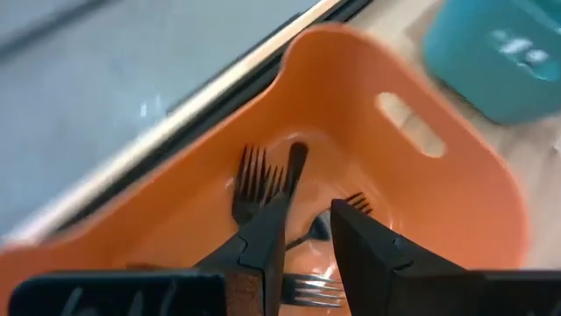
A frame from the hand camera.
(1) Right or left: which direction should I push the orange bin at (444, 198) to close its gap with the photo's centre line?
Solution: left
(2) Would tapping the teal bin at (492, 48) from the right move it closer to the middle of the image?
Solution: yes
